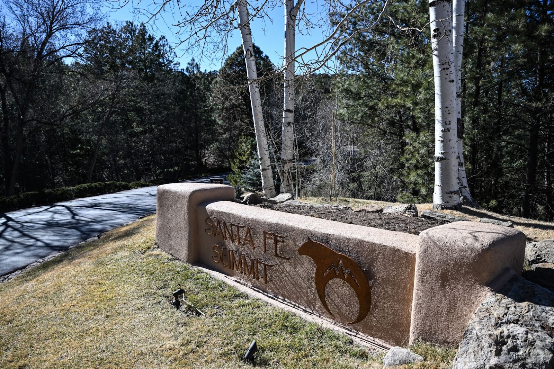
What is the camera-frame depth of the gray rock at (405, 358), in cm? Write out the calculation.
Edges: (383, 364), (423, 358)
Real size across the line of sight: about 26.3 cm
Apparent size = sqrt((423 - 383)^2 + (364 - 358)^2) = 40 px
Focal length: about 330 px
Distance from the camera = focal length * real size / apparent size = 330 * 26.3 / 40 = 217.0 cm
